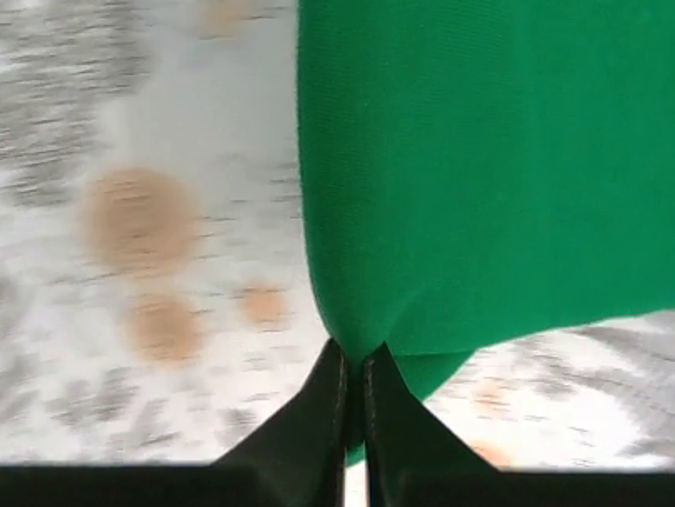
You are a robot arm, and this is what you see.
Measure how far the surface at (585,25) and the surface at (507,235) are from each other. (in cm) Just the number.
7.6
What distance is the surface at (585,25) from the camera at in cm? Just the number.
21.9
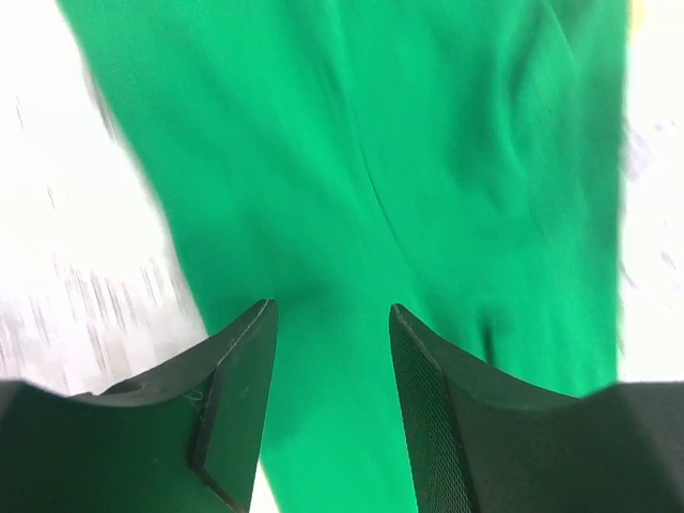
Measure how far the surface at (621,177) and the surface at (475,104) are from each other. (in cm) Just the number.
12.3
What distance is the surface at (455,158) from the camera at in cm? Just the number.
19.2
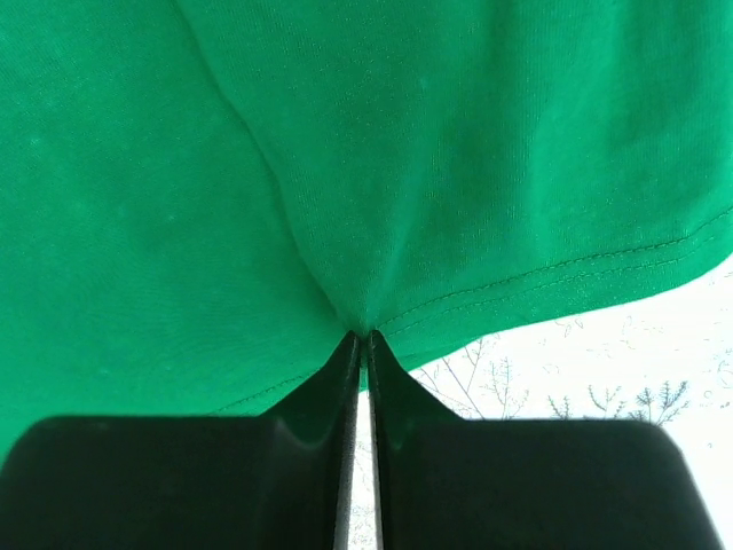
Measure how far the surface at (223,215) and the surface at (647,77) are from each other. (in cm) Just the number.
12.5
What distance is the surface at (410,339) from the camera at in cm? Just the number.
16.2
